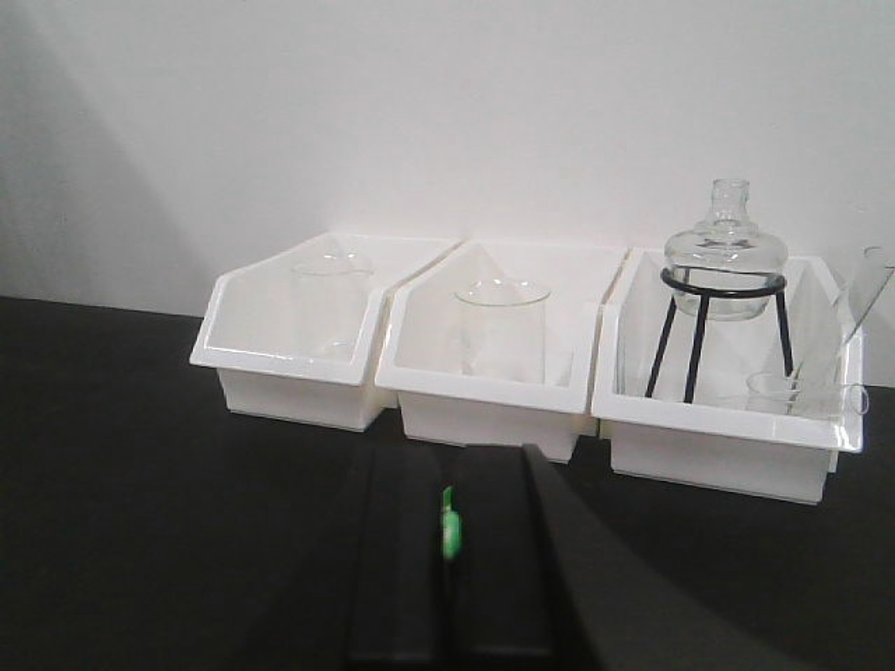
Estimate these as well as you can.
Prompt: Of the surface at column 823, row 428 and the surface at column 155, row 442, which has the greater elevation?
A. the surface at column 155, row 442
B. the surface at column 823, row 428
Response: B

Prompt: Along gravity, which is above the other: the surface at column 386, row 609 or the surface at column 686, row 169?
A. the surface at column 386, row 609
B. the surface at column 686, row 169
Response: A

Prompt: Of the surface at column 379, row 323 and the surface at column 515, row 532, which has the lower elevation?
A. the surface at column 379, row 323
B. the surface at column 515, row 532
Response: A

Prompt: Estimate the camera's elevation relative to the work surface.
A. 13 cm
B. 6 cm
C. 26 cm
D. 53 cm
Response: C

